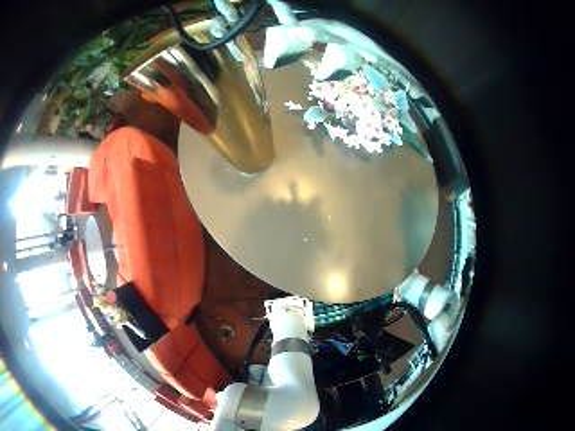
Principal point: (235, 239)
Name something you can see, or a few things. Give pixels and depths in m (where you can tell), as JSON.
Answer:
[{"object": "tall shiny vase", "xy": [225, 108]}, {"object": "upholstered seat", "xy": [153, 216], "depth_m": 0.667}, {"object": "round table", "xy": [342, 225], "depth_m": 0.234}, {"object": "bouquet", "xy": [360, 108]}]

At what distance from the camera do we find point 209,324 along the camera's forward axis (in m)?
1.361

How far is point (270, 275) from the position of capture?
0.967ft

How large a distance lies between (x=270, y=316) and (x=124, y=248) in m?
0.842

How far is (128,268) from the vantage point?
675 millimetres

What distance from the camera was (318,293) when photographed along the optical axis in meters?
0.265

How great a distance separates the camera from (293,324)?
295 mm

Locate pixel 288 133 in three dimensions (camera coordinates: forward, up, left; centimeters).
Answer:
(23.8, 23.6, -12.1)

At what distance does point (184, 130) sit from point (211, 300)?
1.374 m

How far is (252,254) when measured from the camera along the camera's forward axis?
0.986 ft

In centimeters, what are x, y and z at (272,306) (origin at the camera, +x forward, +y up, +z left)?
(36.9, -20.2, -11.4)

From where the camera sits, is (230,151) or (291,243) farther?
(291,243)

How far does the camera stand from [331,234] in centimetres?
24.4

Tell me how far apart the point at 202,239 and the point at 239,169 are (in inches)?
36.83

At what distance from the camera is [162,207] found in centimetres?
73.7

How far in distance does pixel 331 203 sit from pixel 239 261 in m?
0.239

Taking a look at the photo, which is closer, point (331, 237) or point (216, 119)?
point (216, 119)

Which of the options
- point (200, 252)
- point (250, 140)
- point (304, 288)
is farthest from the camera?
point (200, 252)
